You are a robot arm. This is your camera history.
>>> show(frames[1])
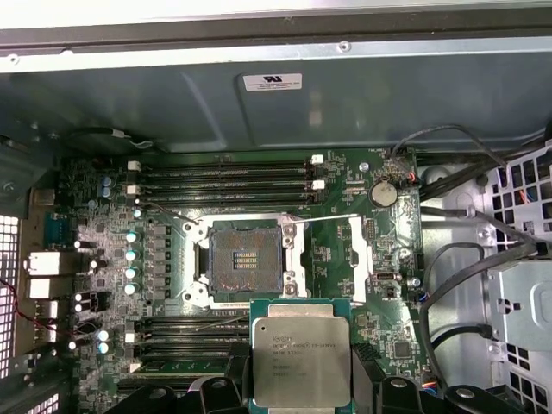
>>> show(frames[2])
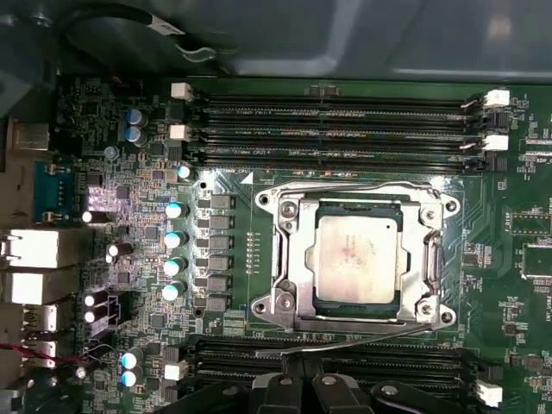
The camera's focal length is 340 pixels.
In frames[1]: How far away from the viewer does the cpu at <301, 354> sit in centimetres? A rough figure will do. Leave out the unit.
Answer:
14
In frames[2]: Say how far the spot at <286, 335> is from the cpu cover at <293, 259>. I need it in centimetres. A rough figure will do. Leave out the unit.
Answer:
4
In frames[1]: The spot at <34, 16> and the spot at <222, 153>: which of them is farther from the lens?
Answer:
spot at <222, 153>
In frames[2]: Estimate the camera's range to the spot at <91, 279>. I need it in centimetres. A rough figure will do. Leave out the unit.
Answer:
18
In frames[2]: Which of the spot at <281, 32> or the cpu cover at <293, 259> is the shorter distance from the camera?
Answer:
spot at <281, 32>
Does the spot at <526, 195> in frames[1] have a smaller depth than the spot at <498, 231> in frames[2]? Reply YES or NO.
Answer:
NO.
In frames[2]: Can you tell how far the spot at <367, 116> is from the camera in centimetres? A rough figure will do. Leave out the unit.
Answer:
17
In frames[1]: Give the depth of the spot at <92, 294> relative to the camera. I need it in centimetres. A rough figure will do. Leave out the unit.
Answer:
27
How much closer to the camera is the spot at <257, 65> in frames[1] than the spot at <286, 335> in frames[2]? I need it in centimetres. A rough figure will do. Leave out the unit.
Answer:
3
